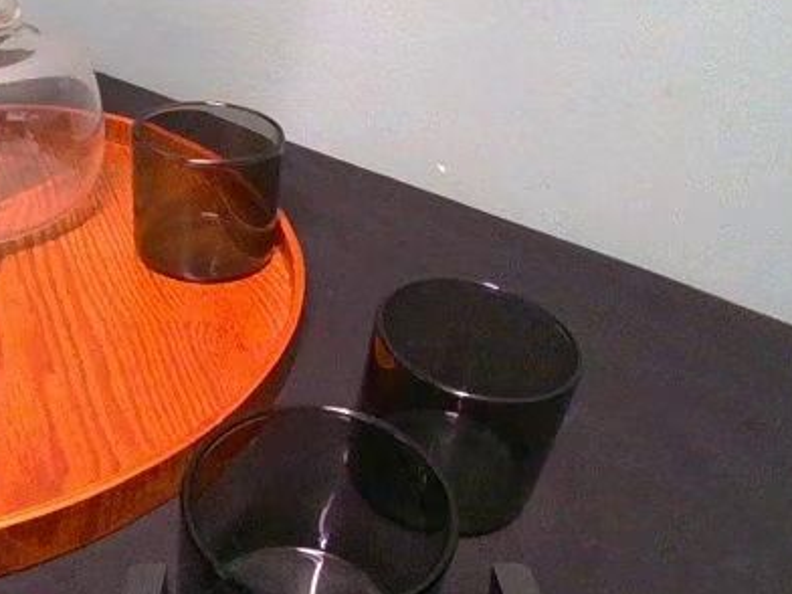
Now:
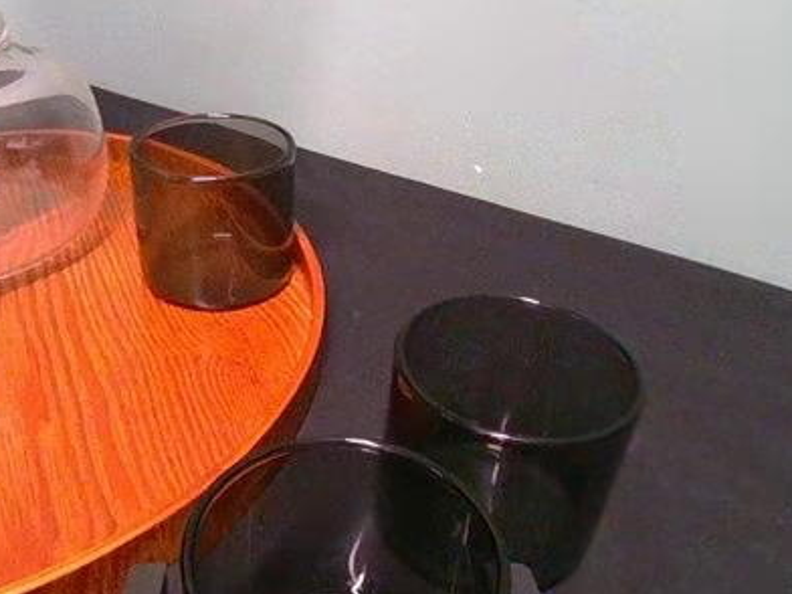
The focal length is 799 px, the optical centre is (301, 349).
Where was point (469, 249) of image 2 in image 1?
[433, 241]
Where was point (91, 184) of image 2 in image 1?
[88, 160]
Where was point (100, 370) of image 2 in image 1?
[98, 330]
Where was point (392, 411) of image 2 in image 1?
[368, 376]
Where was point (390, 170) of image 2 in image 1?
[362, 164]
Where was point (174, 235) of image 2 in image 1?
[168, 211]
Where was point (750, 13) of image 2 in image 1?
[690, 46]
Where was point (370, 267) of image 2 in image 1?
[343, 252]
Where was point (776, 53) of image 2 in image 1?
[711, 83]
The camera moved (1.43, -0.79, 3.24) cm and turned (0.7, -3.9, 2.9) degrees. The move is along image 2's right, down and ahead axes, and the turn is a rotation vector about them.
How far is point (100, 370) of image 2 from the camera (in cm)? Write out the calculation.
Same point in image 1: (98, 330)
Lens distortion: small
Corrected for the turn = (98, 330) rotated by (-0.7, 3.9, -2.9) degrees = (155, 349)
Parallax in x = 155 - 100 = 55 px
Pixels from centre = 155 - 301 = -146 px
Depth = (focal length · move right - pixels from centre · move ahead) / parallax = (799 · 1.43 - (-146) · 3.24) / 55 = (1142.57 - (-473.04)) / 55 = 1615.61 / 55 = 29.4 cm
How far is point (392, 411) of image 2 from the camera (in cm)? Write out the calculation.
Same point in image 1: (368, 376)
Lens distortion: small
Corrected for the turn = (368, 376) rotated by (-0.7, 3.9, -2.9) degrees = (425, 381)
Parallax in x = 425 - 392 = 33 px
Pixels from centre = 425 - 301 = 124 px
Depth = (focal length · move right - pixels from centre · move ahead) / parallax = (799 · 1.43 - 124 · 3.24) / 33 = (1142.57 - 401.76) / 33 = 740.81 / 33 = 22.4 cm
